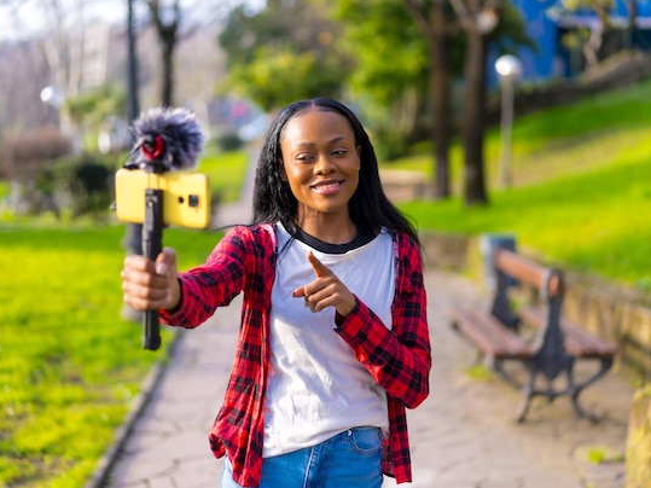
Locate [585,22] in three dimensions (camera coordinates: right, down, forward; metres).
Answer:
(7.80, -6.66, 31.60)

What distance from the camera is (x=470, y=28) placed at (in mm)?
16479

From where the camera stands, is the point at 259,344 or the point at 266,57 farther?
the point at 266,57

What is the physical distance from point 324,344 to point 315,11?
46224 mm

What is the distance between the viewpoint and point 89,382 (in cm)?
733

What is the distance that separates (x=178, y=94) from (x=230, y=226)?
72.6 m

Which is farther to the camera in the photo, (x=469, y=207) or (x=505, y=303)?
(x=469, y=207)

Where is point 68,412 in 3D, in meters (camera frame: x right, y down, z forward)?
(-1.57, 1.03, 6.44)

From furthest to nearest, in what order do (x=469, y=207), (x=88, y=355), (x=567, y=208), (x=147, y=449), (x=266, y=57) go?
(x=266, y=57), (x=469, y=207), (x=567, y=208), (x=88, y=355), (x=147, y=449)

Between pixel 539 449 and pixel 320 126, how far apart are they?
4120mm

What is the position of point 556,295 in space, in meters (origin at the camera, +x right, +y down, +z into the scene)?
(1.51, 0.34, 6.87)

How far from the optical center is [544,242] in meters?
12.1

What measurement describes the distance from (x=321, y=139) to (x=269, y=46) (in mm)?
44585

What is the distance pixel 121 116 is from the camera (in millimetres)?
40800

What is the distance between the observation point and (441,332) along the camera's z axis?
9.85 meters

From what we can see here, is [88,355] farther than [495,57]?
No

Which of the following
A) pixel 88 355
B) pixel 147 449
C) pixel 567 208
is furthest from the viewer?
pixel 567 208

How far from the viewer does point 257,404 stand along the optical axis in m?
2.54

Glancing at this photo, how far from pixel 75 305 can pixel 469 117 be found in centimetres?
864

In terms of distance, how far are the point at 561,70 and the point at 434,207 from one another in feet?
64.7

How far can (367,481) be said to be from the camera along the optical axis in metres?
2.57

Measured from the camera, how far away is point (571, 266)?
34.0 ft

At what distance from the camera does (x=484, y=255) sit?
11.6m
